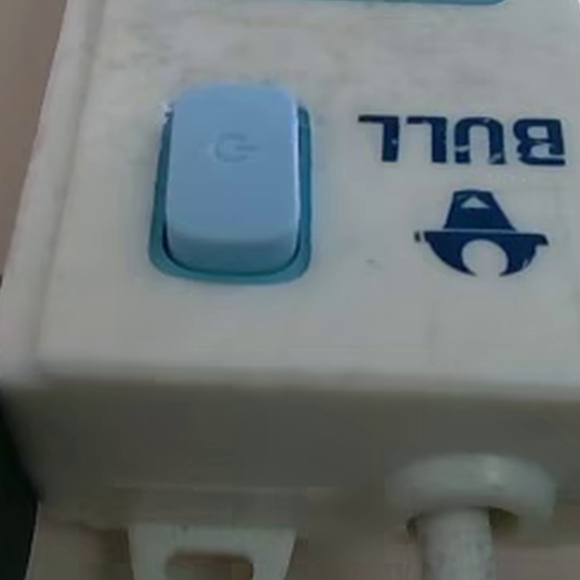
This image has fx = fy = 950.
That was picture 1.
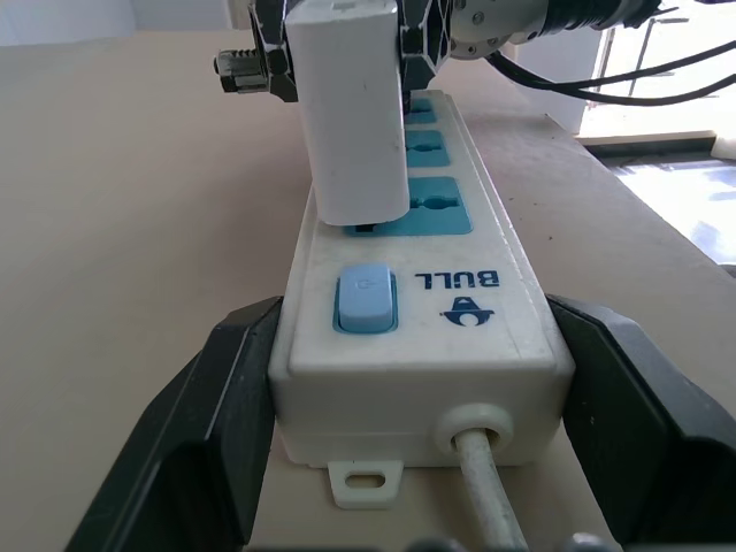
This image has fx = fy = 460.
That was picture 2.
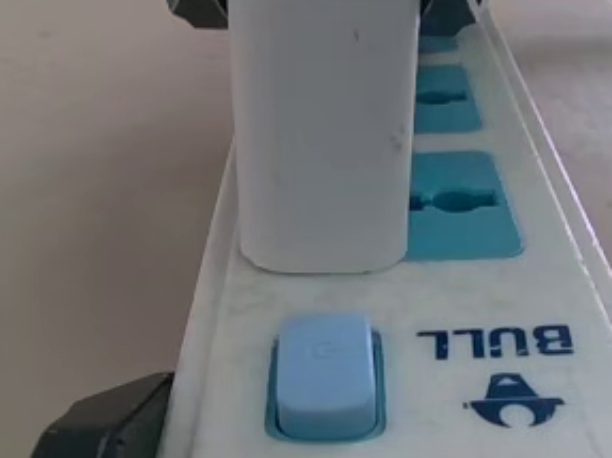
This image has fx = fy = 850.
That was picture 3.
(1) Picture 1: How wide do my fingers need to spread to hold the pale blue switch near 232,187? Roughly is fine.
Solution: 0.01 meters
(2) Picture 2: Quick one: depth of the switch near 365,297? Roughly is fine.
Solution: 0.09 meters
